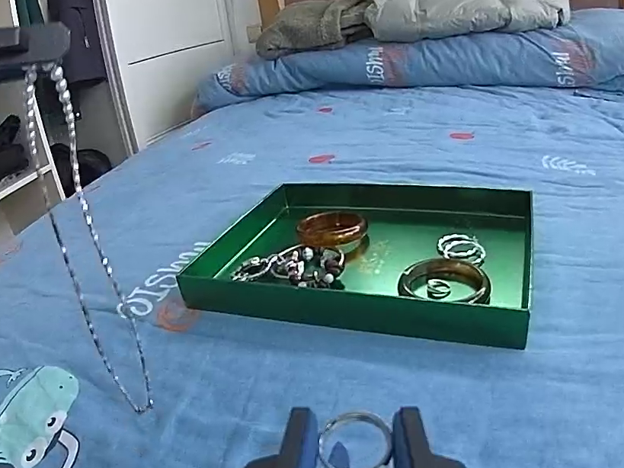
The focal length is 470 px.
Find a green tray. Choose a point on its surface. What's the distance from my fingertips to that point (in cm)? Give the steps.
Where the fingertips would meet: at (359, 425), depth ≈ 12.9 cm
Green tray: at (410, 219), depth ≈ 50.6 cm
Ahead = object depth - fingertip depth = 50.6 - 12.9 = 37.7 cm
Right of the fingertips ≈ 5.8 cm
Down from the fingertips ≈ -12.1 cm
Total distance = √(ahead² + right² + down²) = √(37.7² + 5.8² + (-12.1)²) = 40.0 cm
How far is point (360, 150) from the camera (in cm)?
75.0
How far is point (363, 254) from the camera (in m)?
0.453
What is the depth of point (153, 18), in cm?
142.6
